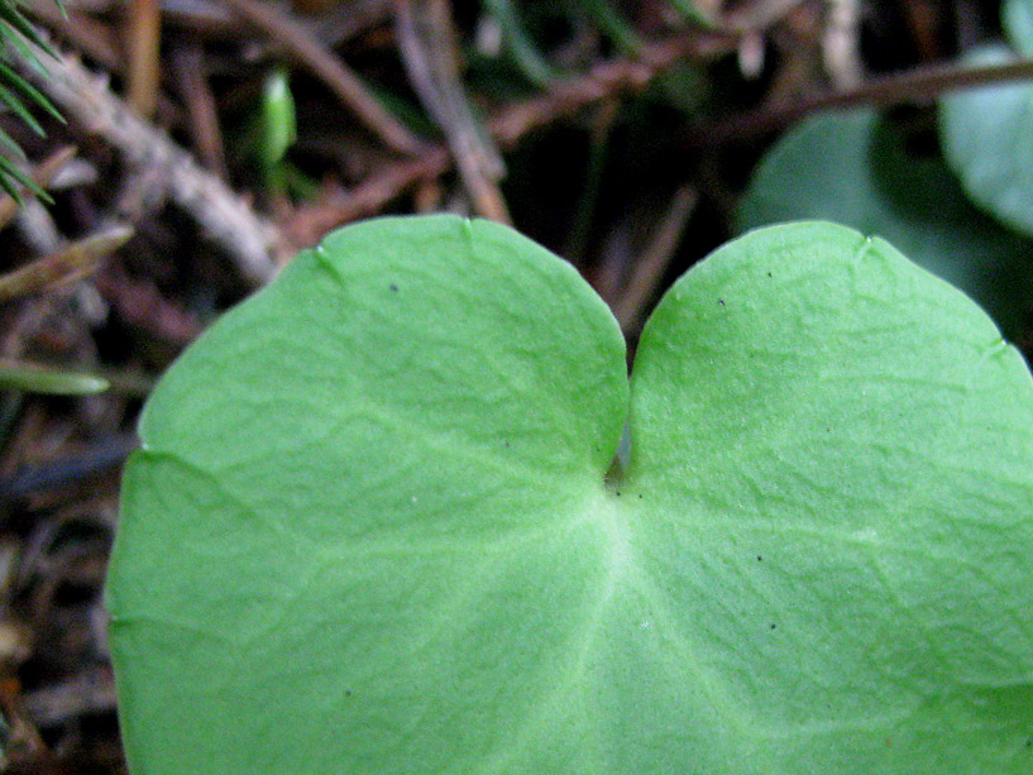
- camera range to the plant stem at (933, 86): 7.9 centimetres
